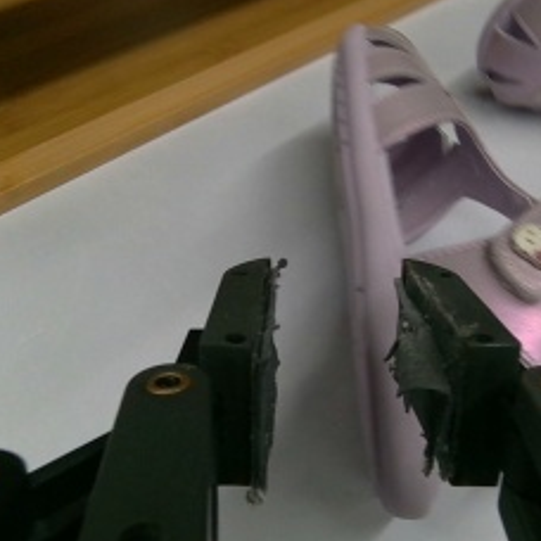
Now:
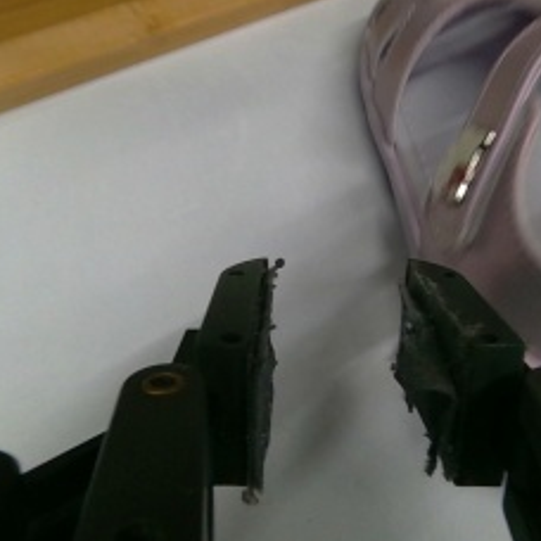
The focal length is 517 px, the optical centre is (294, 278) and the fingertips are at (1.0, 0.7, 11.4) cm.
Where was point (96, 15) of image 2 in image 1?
out of view
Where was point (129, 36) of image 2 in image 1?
out of view
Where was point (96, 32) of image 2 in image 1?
out of view
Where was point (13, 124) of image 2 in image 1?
out of view
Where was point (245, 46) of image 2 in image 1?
[87, 189]
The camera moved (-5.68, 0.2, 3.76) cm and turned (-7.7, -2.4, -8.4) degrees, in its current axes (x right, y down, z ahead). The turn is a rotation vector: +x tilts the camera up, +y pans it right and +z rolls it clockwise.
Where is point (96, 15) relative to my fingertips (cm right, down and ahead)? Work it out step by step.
In image 1: out of view, so can't triangulate
Estimated depth ≈ 18.1 cm
Right of the camera = (x - centre x) × depth / focal length = (96 - 294) × 18.1 / 517 = -6.9 cm
Down from the camera = (y - centre y) × depth / focal length = (15 - 278) × 18.1 / 517 = -9.2 cm
Offset = (right, down, depth) - fingertips = (-6.9, -9.2, 18.1) - (1.0, 0.7, 11.4) = (-7.9, -9.9, 6.7) cm
Between the fingers? no
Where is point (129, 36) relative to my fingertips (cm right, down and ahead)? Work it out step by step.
In image 1: out of view, so can't triangulate
Estimated depth ≈ 17.8 cm
Right of the camera = (x - centre x) × depth / focal length = (129 - 294) × 17.8 / 517 = -5.7 cm
Down from the camera = (y - centre y) × depth / focal length = (36 - 278) × 17.8 / 517 = -8.3 cm
Offset = (right, down, depth) - fingertips = (-5.7, -8.3, 17.8) - (1.0, 0.7, 11.4) = (-6.7, -9.0, 6.4) cm
Between the fingers? no
